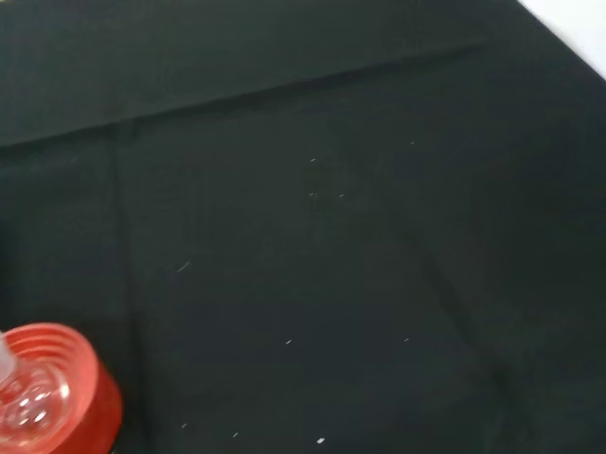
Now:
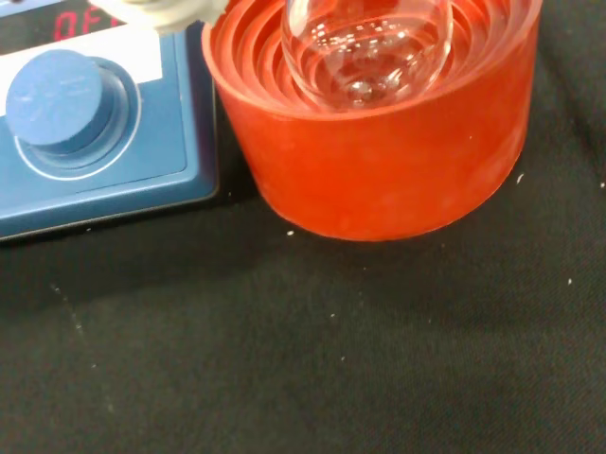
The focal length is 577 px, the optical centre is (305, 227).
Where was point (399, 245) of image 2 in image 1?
out of view
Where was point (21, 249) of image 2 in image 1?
out of view
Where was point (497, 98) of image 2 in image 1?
[79, 441]
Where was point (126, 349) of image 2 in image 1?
out of view
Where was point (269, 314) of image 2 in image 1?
out of view
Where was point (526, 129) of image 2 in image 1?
[122, 420]
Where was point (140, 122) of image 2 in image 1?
out of view
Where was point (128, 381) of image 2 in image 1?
out of view
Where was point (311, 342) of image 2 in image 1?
out of view
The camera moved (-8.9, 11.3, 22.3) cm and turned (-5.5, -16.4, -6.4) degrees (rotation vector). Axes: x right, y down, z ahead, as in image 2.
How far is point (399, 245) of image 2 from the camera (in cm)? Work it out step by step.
Match in image 1: out of view, so can't triangulate
Depth by eye ≈ 17.2 cm
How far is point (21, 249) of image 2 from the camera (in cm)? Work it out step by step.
Match in image 1: out of view, so can't triangulate
Depth by eye ≈ 20.5 cm
